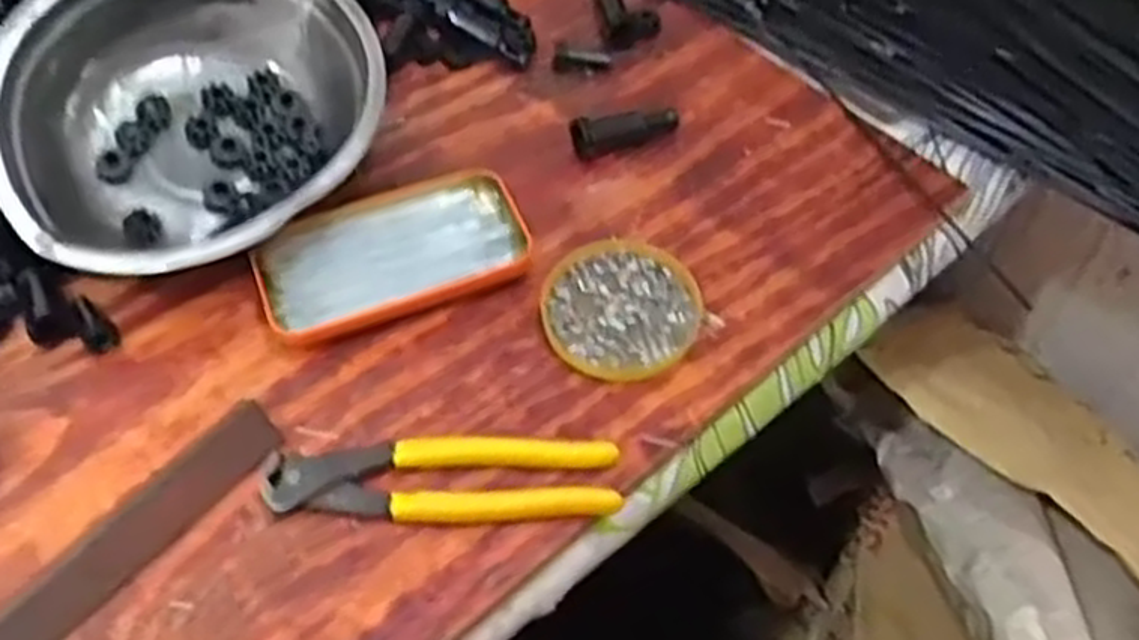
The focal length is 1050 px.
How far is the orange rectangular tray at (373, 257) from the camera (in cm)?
57.5
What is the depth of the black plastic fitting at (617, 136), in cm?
63.3
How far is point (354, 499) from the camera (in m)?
0.486
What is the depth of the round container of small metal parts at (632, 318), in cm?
56.0
